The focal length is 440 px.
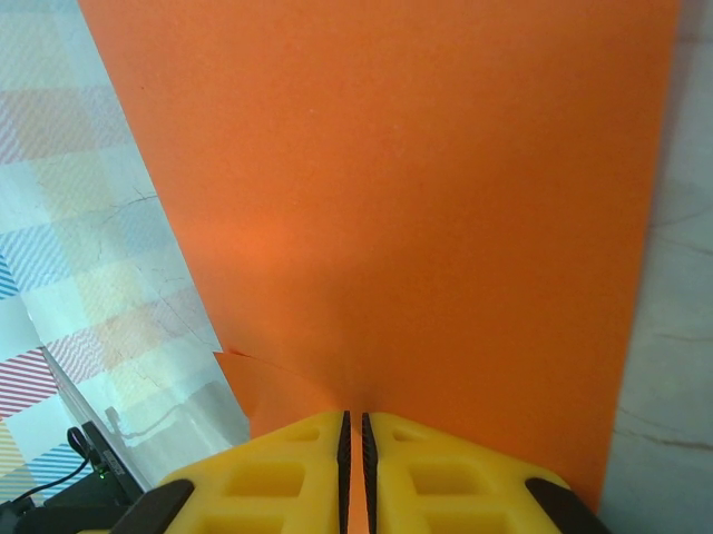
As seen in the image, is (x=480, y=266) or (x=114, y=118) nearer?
(x=480, y=266)

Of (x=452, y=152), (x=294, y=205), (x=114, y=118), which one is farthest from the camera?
(x=114, y=118)

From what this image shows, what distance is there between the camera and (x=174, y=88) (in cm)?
9.0

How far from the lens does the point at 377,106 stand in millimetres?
63

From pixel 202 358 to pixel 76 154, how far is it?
0.100 meters

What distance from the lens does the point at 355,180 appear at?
0.070 m

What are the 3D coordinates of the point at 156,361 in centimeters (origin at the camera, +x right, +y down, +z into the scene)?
(-9.0, 4.3, 20.2)

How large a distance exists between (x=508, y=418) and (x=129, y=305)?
182mm

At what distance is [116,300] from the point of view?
21.4 centimetres

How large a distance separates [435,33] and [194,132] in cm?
5.8

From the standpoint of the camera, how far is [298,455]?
2.73 inches

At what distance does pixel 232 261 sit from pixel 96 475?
0.463 meters

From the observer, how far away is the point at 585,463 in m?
0.060

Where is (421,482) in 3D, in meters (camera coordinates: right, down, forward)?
(0.011, 0.034, 0.069)

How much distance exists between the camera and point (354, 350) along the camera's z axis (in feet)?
0.287

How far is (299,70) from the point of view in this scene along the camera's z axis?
0.224 ft

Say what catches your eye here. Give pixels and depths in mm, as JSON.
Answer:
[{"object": "paper", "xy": [390, 200], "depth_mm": 68}]

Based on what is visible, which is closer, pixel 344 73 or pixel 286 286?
pixel 344 73
